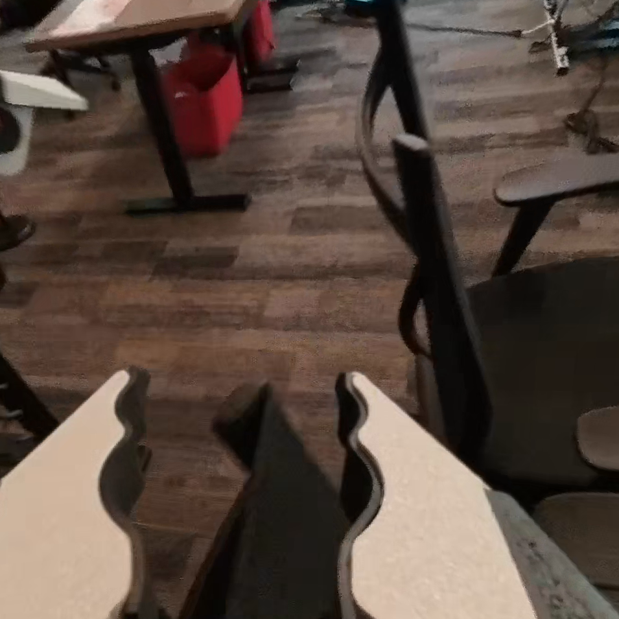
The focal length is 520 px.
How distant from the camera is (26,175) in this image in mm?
2872

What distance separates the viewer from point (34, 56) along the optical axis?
4.059 m

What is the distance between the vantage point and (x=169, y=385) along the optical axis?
1.655 meters

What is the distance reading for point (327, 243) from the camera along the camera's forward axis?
210.0 centimetres

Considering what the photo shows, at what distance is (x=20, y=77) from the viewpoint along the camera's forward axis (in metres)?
0.341

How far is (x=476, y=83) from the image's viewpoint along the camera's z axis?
283.4 centimetres

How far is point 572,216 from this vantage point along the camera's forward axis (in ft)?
6.657

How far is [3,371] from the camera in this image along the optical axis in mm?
1205

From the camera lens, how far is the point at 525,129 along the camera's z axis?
247.9cm

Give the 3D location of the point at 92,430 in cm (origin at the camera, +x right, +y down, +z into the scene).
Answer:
(-4.5, 2.5, 10.1)
